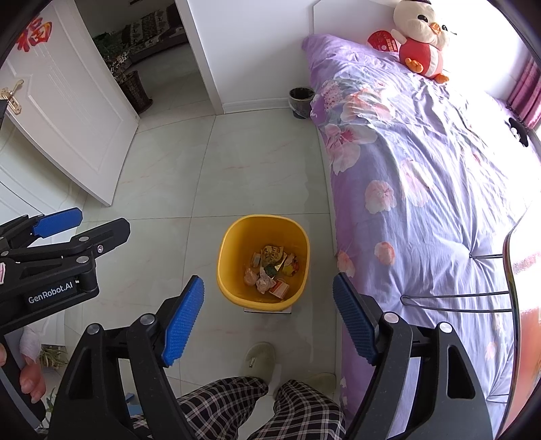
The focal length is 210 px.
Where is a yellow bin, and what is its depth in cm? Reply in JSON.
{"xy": [250, 233], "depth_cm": 59.1}
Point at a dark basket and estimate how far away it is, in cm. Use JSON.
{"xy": [132, 87], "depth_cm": 125.0}
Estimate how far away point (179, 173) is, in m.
1.106
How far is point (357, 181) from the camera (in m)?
0.441
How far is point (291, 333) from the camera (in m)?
0.731
